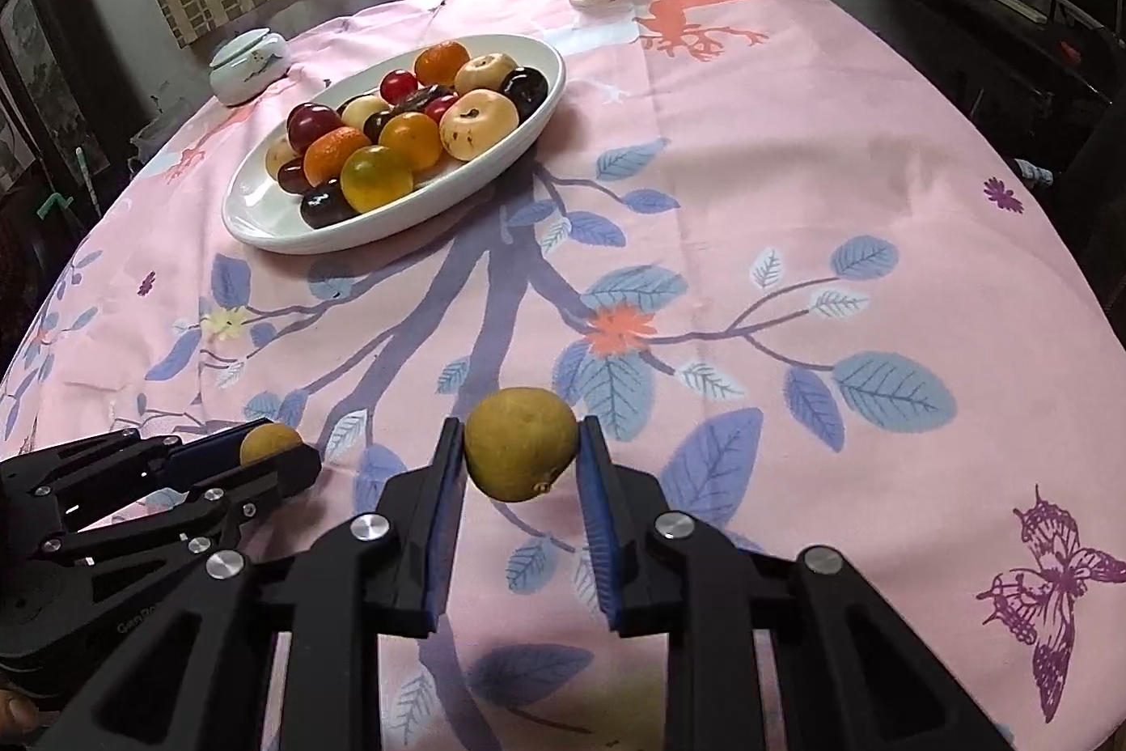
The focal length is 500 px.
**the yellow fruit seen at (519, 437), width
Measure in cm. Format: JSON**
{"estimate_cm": 2.6}

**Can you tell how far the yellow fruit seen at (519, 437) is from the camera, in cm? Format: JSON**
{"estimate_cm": 10.6}

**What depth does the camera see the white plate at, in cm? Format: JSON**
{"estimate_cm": 31.6}

